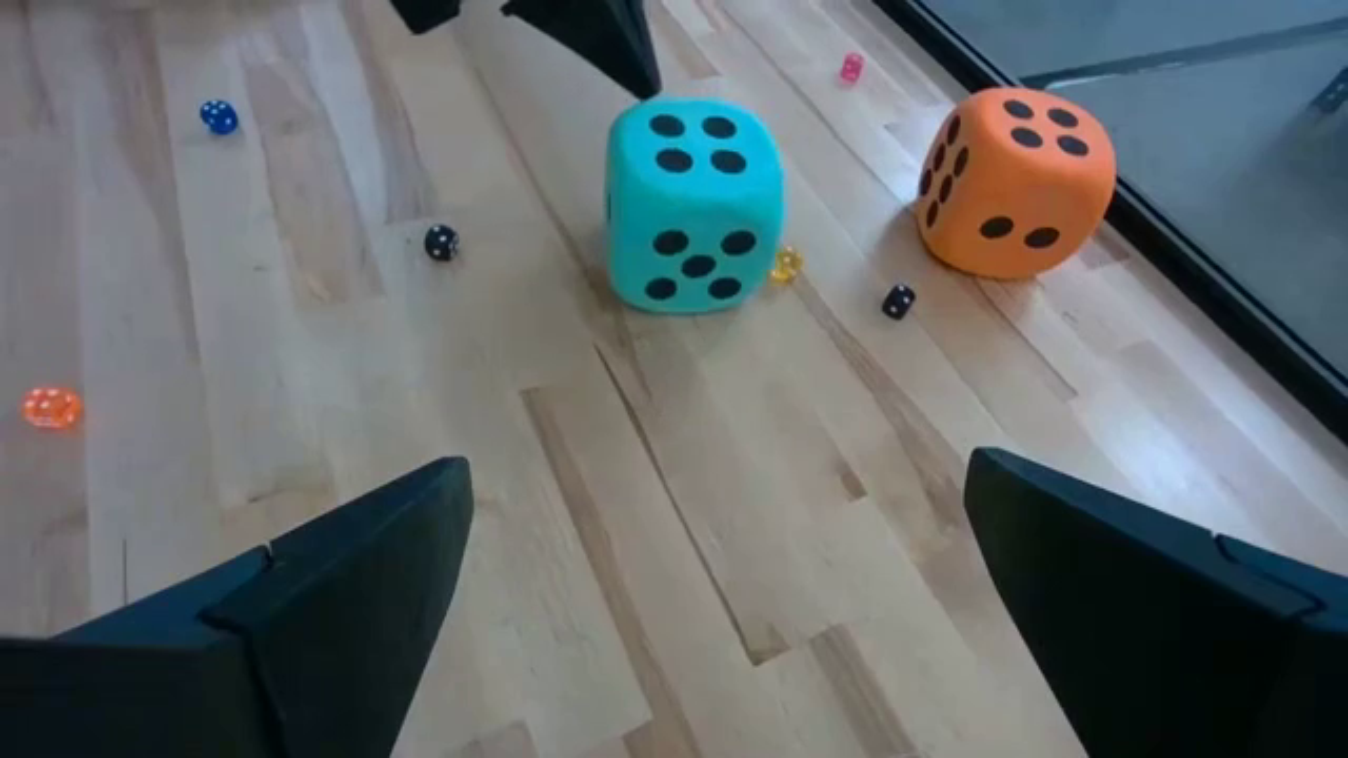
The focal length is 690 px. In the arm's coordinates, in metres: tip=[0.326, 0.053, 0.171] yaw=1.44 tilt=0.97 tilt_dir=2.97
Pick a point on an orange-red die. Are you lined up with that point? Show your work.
Orange-red die: pixel (1018, 180)
Going straight down, the gripper lands at: (667, 702)
Error right in the image ≈ 0.177 m
Error up in the image ≈ 0.239 m
Image right, in the arm's axes = (cos(yaw), sin(yaw)) = (cos(1.44), sin(1.44)) = (0.130, 0.991)
Image up, in the arm's axes = (-sin(yaw), cos(yaw)) = (-0.991, 0.130)
Move = error right · image right + error up · image up = 0.177 · (0.130, 0.991) + 0.239 · (-0.991, 0.130) = (-0.214, 0.206) m
Goal = tip + move = (0.326, 0.053) + (-0.214, 0.206) = (0.112, 0.259) m
Length of the move = √((-0.214)² + 0.206²) = 0.297 m
Lined up (within 0.02 m)? 0.297 ≥ 0.02, so no
